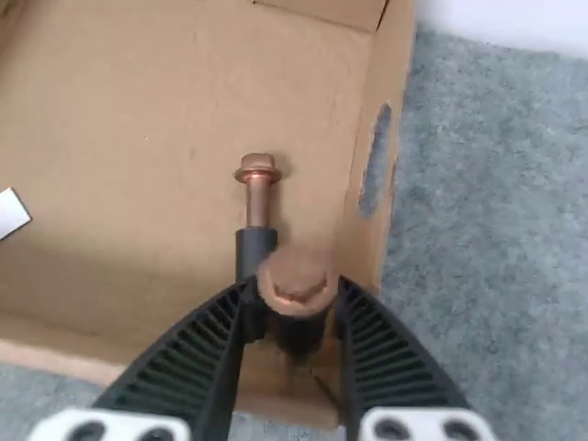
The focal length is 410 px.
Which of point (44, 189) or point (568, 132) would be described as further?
point (568, 132)

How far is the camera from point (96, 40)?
20.4cm

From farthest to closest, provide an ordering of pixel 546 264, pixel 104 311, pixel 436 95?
1. pixel 436 95
2. pixel 546 264
3. pixel 104 311

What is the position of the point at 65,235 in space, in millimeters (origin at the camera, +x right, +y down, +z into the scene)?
(-101, 6, 178)

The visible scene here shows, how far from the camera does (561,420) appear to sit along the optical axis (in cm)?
17.6

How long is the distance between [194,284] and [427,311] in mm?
103

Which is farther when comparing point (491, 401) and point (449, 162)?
point (449, 162)

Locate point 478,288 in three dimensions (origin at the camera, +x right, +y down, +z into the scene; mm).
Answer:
(80, 30, 189)

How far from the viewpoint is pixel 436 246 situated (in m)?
0.19

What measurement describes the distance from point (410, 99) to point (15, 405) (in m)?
0.22

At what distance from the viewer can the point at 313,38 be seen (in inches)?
8.43

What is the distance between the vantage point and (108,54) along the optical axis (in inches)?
7.96

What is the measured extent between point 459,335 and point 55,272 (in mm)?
174

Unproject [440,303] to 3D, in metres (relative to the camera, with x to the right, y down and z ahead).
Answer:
(0.061, 0.037, 0.185)

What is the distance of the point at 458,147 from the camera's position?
0.21 m

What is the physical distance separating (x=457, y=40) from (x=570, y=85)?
2.57 inches

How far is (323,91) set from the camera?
0.21 m

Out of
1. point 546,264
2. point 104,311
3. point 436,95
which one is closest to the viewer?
point 104,311

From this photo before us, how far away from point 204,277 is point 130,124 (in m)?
0.08

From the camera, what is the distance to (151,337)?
0.17m

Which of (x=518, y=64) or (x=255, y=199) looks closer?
(x=255, y=199)

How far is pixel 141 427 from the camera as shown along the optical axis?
7.3 cm

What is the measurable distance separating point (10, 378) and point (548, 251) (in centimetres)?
23.9
